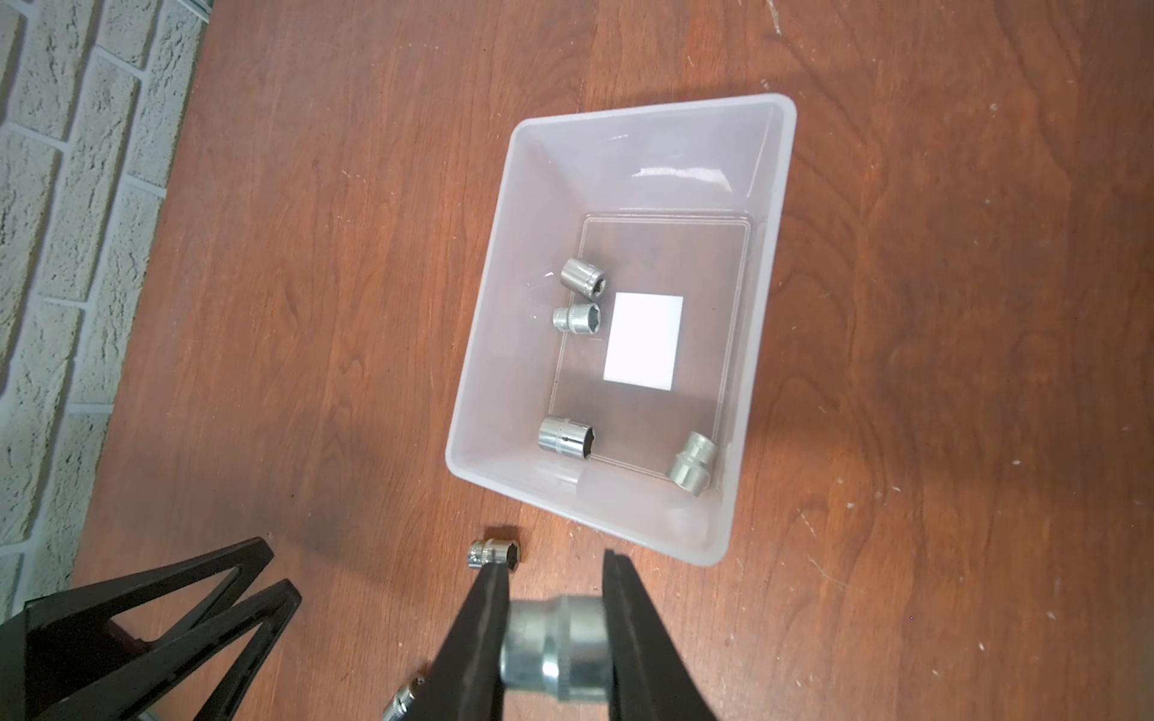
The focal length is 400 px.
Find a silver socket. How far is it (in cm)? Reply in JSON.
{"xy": [555, 649], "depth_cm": 6.9}
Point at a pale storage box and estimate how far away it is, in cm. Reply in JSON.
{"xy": [487, 311], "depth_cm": 17.8}
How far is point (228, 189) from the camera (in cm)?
43.7
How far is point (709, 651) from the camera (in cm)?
18.2
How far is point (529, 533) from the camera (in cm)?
22.7
